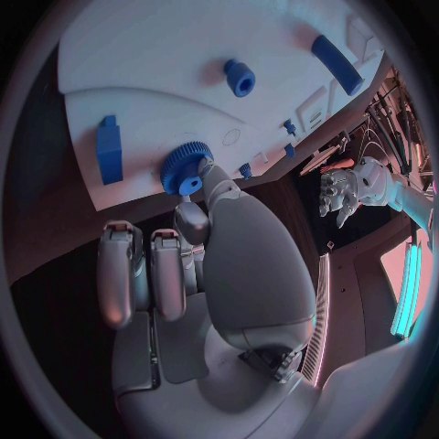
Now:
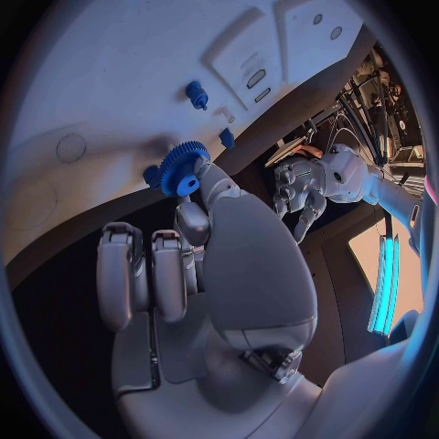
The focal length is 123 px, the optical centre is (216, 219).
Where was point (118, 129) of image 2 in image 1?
[252, 136]
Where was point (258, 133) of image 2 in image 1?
[304, 146]
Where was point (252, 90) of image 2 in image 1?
[312, 122]
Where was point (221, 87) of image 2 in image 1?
[297, 121]
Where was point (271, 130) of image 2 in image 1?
[312, 143]
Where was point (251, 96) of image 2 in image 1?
[309, 125]
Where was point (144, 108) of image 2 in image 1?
[267, 128]
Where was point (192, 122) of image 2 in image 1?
[277, 139]
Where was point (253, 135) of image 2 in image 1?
[301, 147]
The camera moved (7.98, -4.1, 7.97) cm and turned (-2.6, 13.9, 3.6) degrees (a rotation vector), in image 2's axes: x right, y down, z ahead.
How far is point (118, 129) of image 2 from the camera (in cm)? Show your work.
Same point in image 1: (252, 136)
Lens distortion: too large to triangulate
Depth by eye ≈ 6.6 cm
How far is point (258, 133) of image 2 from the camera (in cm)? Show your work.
Same point in image 1: (304, 146)
Lens distortion: too large to triangulate
Depth by eye ≈ 28.2 cm
